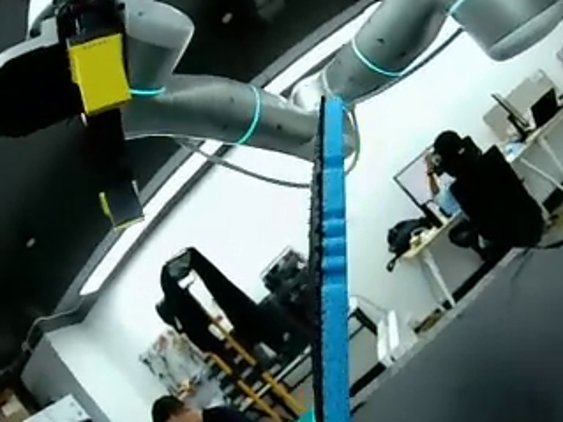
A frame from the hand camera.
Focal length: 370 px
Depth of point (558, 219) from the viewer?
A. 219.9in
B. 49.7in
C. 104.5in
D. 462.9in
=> C. 104.5in
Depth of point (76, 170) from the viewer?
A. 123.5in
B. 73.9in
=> A. 123.5in
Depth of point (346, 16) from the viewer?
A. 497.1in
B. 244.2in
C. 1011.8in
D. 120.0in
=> D. 120.0in
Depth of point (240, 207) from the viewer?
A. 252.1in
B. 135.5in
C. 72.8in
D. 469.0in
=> B. 135.5in
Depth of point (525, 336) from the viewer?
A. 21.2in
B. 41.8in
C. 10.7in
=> A. 21.2in
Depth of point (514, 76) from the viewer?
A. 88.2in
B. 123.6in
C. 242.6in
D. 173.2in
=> B. 123.6in
